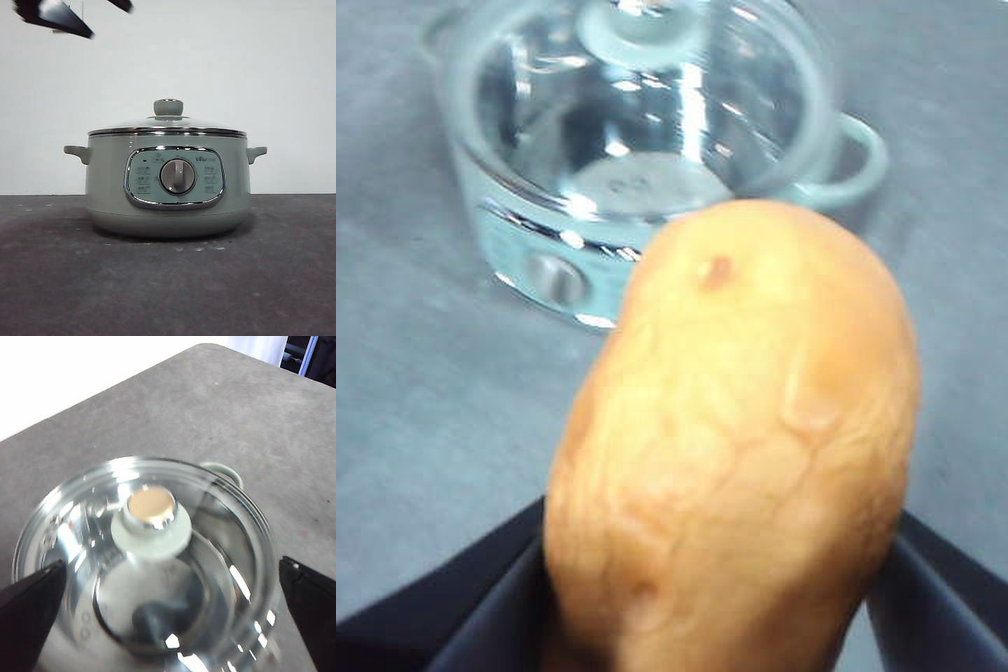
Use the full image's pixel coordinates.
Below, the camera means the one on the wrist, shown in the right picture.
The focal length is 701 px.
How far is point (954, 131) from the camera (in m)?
0.62
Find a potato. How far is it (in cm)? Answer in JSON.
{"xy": [734, 470], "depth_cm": 8.3}
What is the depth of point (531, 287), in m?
0.42
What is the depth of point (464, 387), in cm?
46.8
